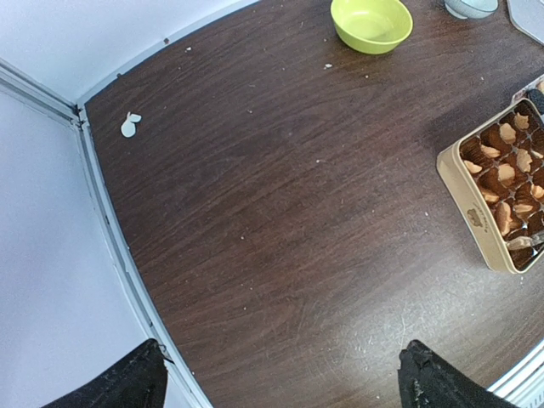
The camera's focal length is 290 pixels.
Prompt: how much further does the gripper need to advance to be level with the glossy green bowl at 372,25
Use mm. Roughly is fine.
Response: 371 mm

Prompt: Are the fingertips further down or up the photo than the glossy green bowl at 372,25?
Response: down

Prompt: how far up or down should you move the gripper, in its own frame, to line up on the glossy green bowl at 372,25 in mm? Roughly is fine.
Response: 197 mm up

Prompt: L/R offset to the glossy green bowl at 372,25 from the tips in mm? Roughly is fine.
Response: 134 mm right

